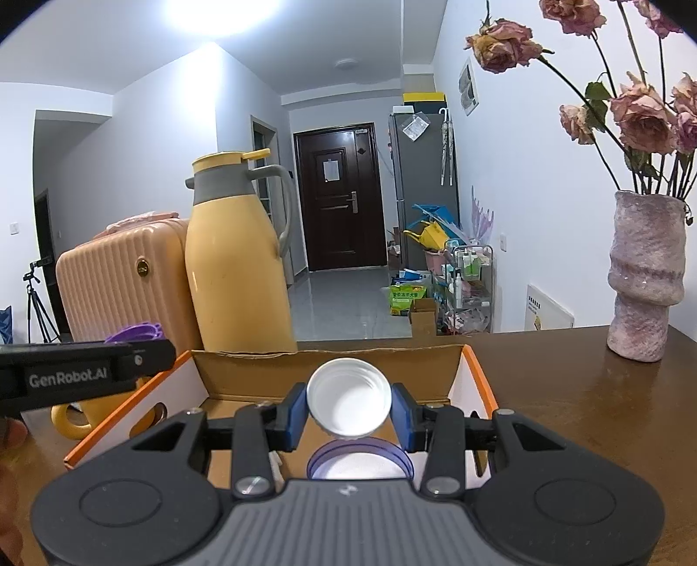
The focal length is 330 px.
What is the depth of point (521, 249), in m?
1.355
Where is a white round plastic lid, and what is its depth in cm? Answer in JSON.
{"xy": [349, 394], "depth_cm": 14.3}
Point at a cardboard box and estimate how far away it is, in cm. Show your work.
Location: (424, 309)
Edge pixels: (409, 318), (436, 318)
Span in pixels = 436 - 409 = 27 px
Real span: about 17.8 cm
Distance from the camera = focal length * real span / span in pixels = 330 * 17.8 / 27 = 217.6 cm
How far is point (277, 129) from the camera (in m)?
3.724
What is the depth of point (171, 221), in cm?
42.2
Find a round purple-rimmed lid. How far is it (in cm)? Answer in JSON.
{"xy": [369, 445], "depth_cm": 20.7}
